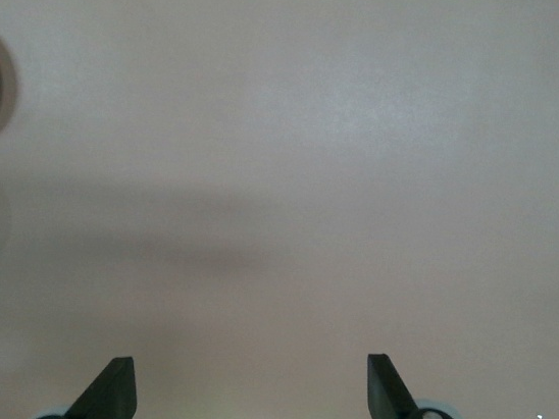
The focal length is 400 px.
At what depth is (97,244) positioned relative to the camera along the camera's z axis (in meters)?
0.64

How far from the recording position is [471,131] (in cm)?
59.2

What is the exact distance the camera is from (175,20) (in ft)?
1.90

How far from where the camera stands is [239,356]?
668mm

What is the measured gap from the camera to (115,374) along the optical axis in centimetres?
13.1

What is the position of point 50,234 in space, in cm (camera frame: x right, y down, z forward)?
(-37.7, 4.2, 64.4)

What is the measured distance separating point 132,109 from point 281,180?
0.25 meters

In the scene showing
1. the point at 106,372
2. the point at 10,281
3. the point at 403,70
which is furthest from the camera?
the point at 10,281

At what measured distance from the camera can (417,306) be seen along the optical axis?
0.64 metres

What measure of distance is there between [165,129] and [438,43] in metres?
0.42

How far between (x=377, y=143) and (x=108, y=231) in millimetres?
450

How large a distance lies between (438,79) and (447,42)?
0.170ft

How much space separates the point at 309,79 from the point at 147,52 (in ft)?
0.80

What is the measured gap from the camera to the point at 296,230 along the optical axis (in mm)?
628

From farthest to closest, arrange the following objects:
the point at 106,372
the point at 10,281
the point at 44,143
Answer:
the point at 10,281
the point at 44,143
the point at 106,372

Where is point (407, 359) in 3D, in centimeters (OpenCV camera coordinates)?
(21.6, 25.3, 65.9)

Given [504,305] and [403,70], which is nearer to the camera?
[403,70]

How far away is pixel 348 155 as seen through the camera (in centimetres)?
60.5

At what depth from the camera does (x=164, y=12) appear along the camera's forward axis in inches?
22.75

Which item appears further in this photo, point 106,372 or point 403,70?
point 403,70

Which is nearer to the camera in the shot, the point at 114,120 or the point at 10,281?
the point at 114,120

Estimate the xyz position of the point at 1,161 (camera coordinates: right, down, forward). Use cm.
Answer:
(-44.4, -7.7, 62.5)

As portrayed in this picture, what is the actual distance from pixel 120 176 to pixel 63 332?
296 millimetres
